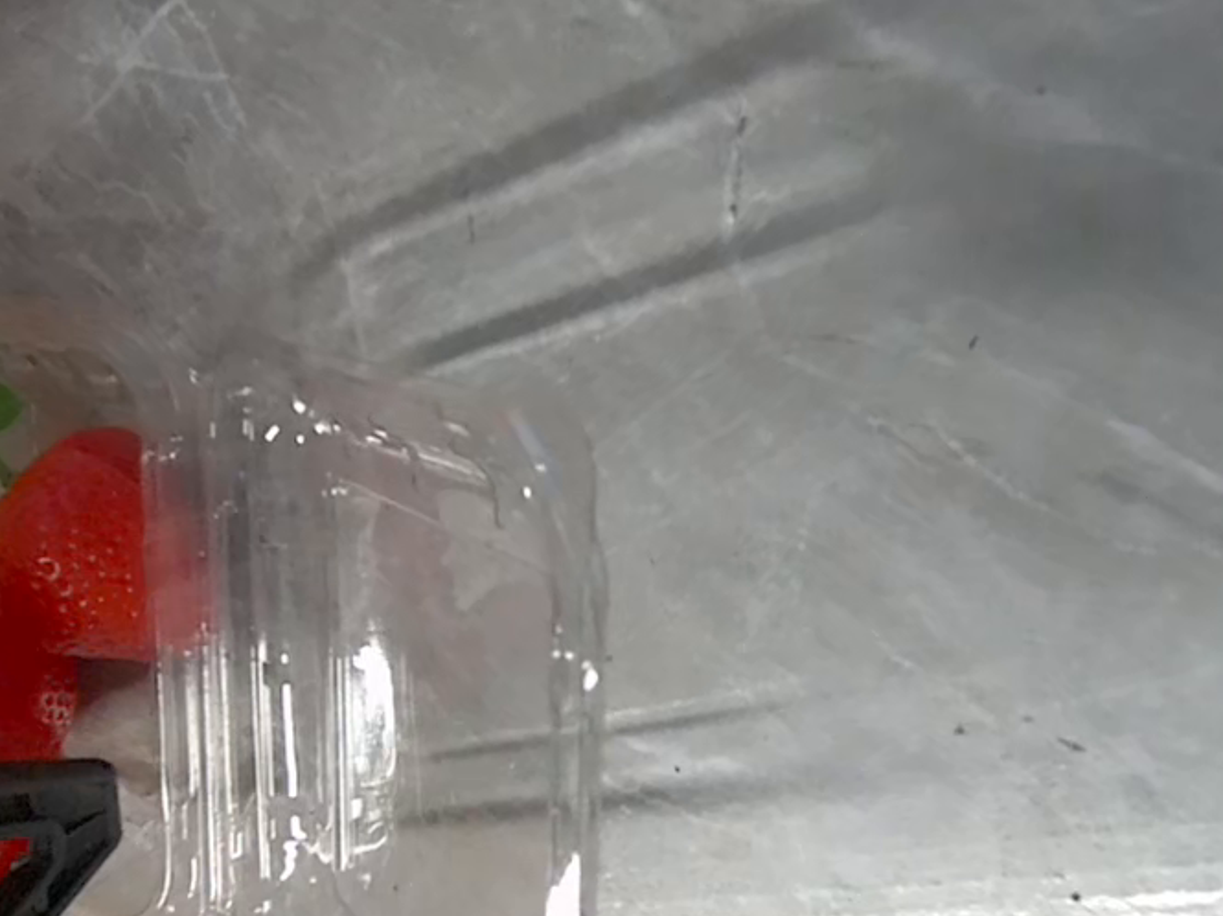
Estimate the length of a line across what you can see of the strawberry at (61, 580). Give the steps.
Actual size ≈ 3.6 cm
Edges: (53, 446), (66, 653)
Apparent size = √((66 − 53)² + (653 − 446)²) = 207 px
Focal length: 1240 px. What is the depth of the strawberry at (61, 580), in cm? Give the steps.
Distance = focal length × actual size / apparent size = 1240 × 3.6 / 207 = 21.6 cm
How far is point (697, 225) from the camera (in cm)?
18.3
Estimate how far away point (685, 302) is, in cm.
18.6
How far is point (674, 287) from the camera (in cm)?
18.6
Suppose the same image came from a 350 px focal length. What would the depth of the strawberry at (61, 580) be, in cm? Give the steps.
Distance = focal length × actual size / apparent size = 350 × 3.6 / 207 = 6.1 cm
